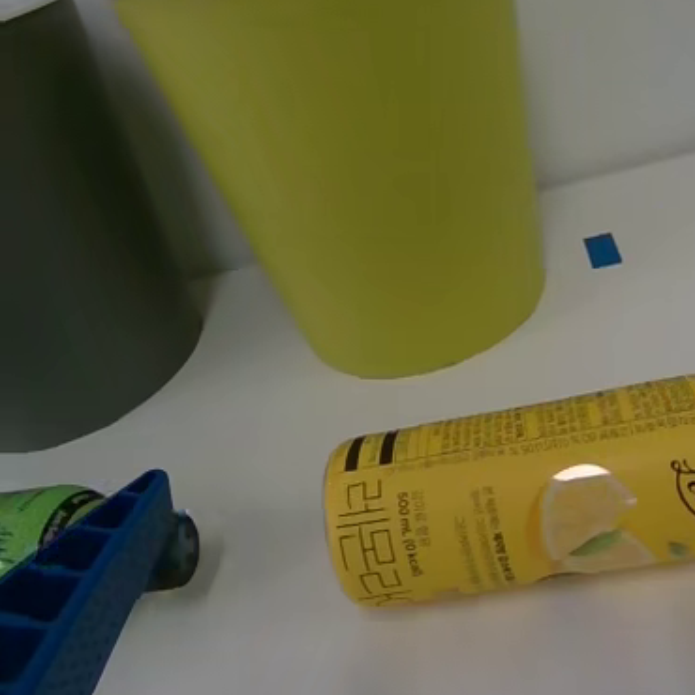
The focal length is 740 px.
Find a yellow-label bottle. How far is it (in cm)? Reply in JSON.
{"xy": [650, 470], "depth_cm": 24.7}
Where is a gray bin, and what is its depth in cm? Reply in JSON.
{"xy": [91, 303], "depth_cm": 41.7}
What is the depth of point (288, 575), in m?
0.317
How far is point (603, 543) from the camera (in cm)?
25.1
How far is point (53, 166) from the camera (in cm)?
38.1
